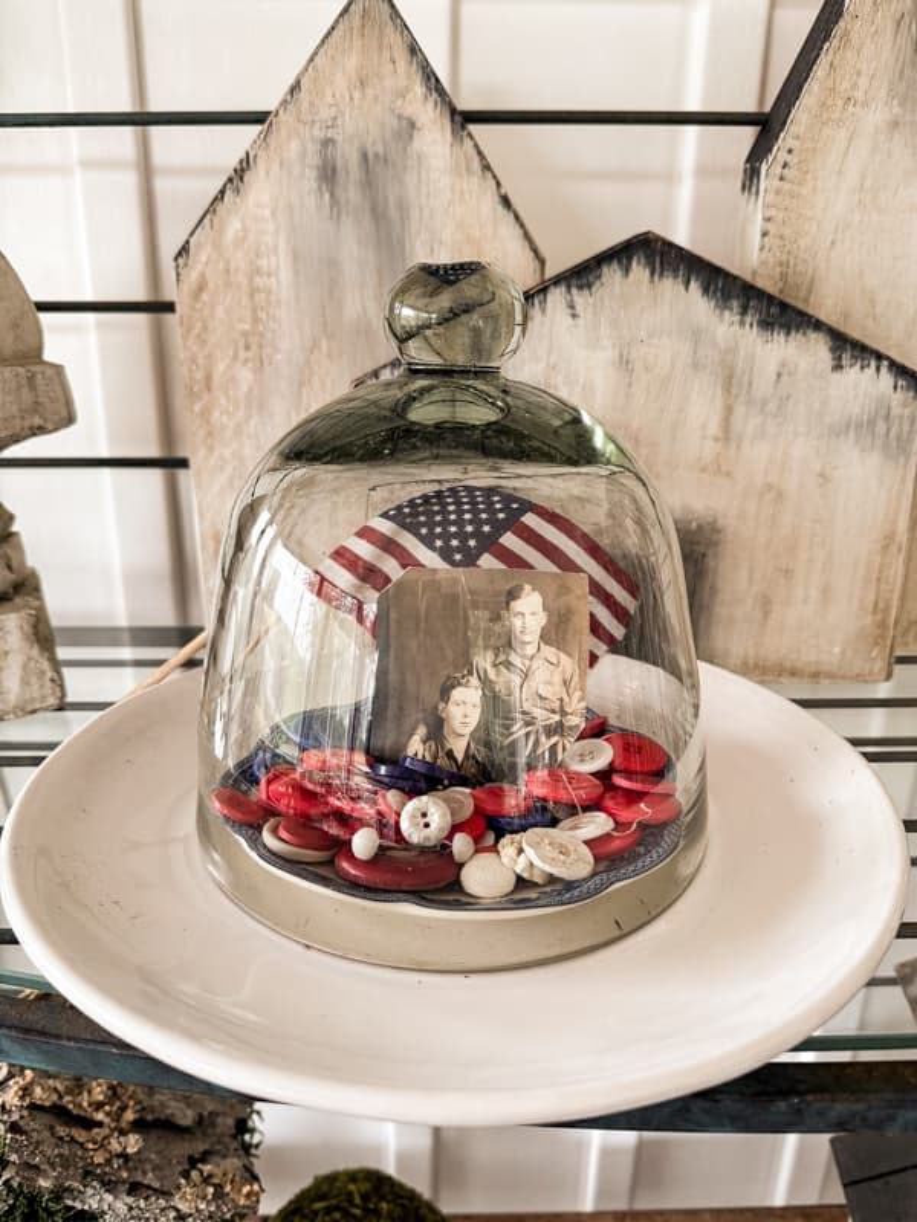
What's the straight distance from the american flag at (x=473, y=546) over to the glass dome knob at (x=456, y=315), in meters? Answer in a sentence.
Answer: A string stretched from the american flag at (x=473, y=546) to the glass dome knob at (x=456, y=315) would measure 0.067 m.
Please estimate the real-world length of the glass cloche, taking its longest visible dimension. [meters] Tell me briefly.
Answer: The estimated length of the glass cloche is 0.204 m.
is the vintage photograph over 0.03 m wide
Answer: yes
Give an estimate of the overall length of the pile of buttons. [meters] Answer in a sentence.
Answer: Taking its longest dimension, the pile of buttons measures about 0.129 m.
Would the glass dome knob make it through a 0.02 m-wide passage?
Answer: no
